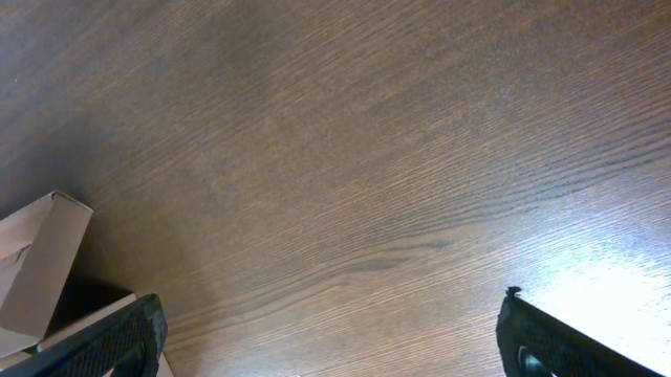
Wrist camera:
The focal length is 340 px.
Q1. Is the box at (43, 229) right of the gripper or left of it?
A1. left

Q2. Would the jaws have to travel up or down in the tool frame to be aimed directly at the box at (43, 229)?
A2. down

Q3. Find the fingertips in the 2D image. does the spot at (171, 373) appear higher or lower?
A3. lower

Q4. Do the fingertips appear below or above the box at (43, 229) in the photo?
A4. below

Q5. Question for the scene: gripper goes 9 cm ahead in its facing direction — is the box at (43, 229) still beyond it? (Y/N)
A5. Y

